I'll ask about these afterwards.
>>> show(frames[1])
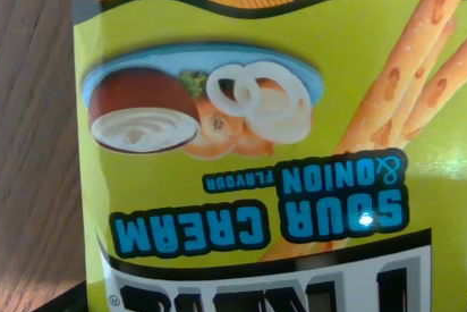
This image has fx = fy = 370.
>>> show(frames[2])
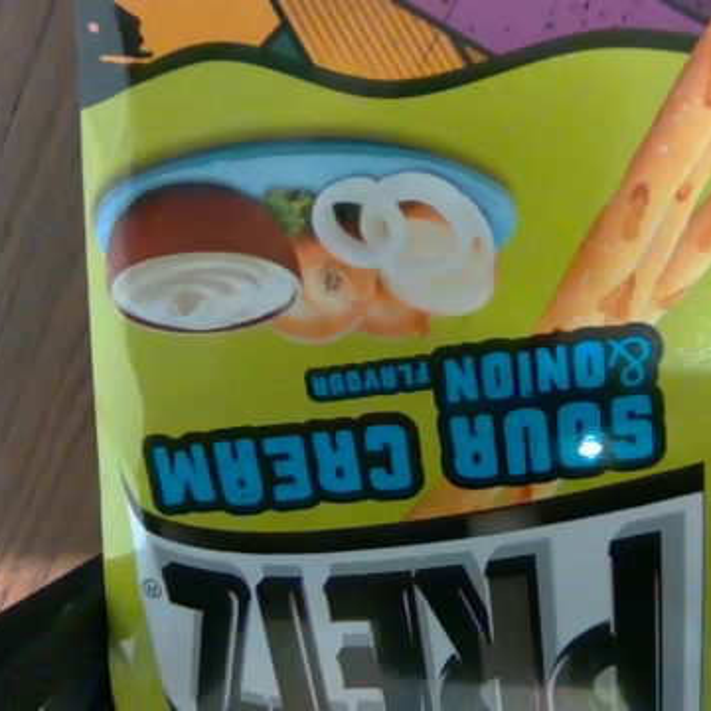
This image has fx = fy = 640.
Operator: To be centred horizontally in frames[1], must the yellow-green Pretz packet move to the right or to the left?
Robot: Left.
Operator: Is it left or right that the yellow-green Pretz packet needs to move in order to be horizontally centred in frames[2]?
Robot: Left.
